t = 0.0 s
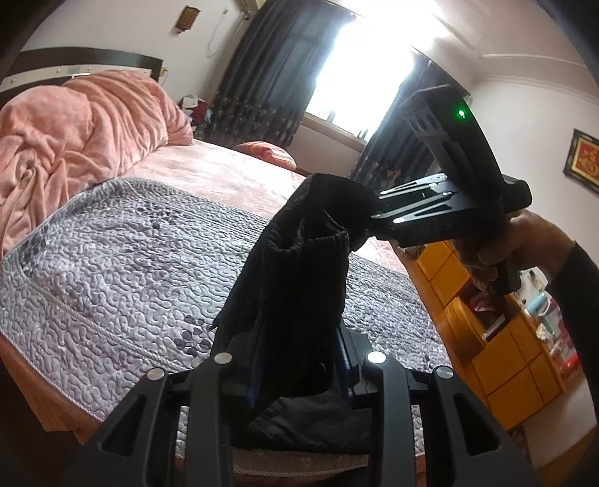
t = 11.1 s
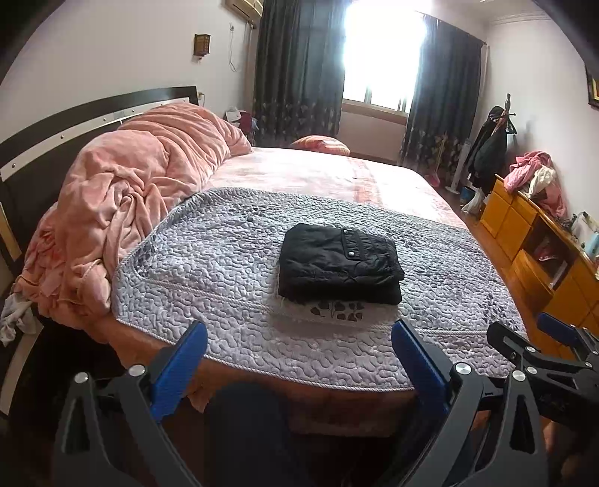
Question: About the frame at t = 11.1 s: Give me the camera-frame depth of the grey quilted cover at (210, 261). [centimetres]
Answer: about 63.9 centimetres

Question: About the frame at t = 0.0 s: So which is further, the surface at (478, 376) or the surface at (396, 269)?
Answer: the surface at (478, 376)

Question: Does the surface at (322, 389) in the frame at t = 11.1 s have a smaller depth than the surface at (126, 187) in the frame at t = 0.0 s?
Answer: yes

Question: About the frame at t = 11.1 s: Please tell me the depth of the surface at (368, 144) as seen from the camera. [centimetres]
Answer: about 306.3 centimetres

